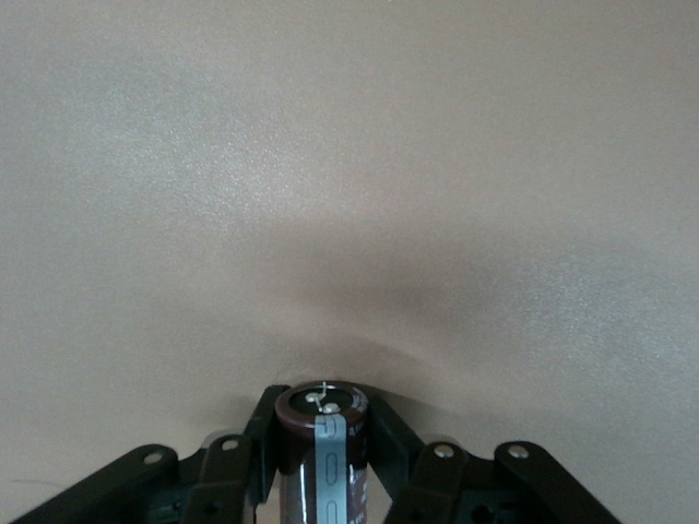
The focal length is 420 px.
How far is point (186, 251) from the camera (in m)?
0.15
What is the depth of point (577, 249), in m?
0.15
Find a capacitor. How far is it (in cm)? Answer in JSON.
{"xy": [321, 415], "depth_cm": 13.0}
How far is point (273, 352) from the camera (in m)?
0.15
